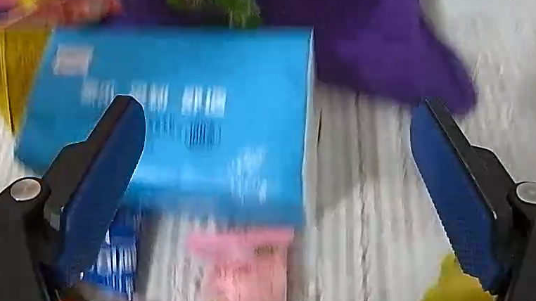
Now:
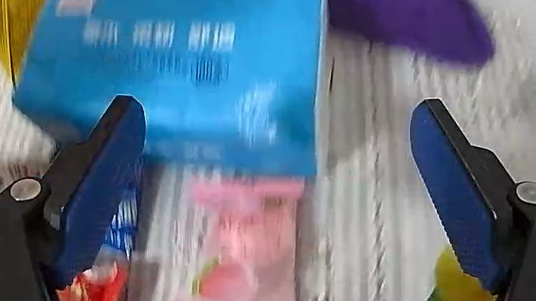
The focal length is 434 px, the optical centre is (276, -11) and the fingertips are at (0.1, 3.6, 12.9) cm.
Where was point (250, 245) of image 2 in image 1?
[244, 292]
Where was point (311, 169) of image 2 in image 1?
[301, 219]
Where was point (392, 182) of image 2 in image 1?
[377, 228]
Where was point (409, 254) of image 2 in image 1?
[394, 295]
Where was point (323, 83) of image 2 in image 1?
[311, 138]
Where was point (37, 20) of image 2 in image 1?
[35, 76]
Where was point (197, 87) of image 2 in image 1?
[191, 150]
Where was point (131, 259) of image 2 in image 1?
out of view
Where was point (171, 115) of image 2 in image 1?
[168, 173]
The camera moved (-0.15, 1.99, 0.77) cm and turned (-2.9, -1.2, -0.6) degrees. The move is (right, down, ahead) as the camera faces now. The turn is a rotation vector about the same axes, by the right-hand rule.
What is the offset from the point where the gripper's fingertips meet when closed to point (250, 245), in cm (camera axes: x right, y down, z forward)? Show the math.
Same point in image 1: (244, 292)
Lens distortion: too large to triangulate
Depth by eye ≈ 18.3 cm
Right of the camera ≈ -1.3 cm
Down from the camera ≈ 12.4 cm
Offset = (right, down, depth) - fingertips = (-1.3, 12.4, 18.3) - (0.1, 3.6, 12.9) = (-1.4, 8.8, 5.4) cm
Would the fingertips close on that exact spot? no
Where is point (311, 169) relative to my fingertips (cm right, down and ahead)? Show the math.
Same point in image 1: (301, 219)
Lens distortion: too large to triangulate
Depth by eye ≈ 18.7 cm
Right of the camera ≈ 1.6 cm
Down from the camera ≈ 8.3 cm
Offset = (right, down, depth) - fingertips = (1.6, 8.3, 18.7) - (0.1, 3.6, 12.9) = (1.5, 4.7, 5.8) cm
Would the fingertips close on that exact spot? no
